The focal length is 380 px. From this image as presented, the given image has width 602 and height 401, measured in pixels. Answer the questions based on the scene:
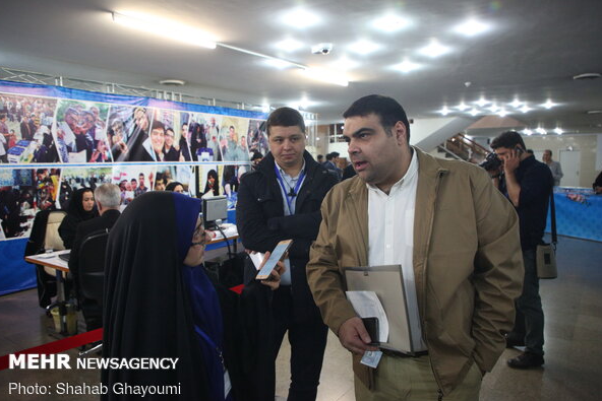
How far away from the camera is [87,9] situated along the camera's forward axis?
465 cm

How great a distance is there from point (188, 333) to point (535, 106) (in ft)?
48.8

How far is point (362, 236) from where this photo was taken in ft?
5.09

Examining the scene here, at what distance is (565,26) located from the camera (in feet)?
17.3

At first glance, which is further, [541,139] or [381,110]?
[541,139]

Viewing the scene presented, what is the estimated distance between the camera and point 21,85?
5879mm

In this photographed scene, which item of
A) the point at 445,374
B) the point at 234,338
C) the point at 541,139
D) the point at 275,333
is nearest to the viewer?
the point at 445,374

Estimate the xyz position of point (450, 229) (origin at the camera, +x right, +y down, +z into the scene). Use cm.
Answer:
(55, 11, 139)

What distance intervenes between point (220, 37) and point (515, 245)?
5451 mm

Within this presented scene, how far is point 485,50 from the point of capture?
6417 millimetres

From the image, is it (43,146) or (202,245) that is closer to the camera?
(202,245)

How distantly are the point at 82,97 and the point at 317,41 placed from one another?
13.5 feet

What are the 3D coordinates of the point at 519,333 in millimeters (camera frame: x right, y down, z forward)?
(2075, 1267, 3618)

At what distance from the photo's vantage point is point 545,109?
13.6m

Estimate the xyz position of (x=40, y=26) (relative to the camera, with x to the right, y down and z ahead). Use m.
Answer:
(-3.56, -2.38, 5.23)

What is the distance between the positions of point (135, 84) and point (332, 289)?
9573 mm

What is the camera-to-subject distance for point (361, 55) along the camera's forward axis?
6854mm

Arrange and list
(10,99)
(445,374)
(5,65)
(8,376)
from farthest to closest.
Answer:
(5,65) > (10,99) > (8,376) > (445,374)

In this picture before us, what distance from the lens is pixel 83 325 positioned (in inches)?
173

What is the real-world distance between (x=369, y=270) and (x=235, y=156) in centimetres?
843

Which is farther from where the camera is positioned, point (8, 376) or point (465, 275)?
point (8, 376)

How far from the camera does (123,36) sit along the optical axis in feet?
18.4

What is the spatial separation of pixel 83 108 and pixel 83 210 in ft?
8.40
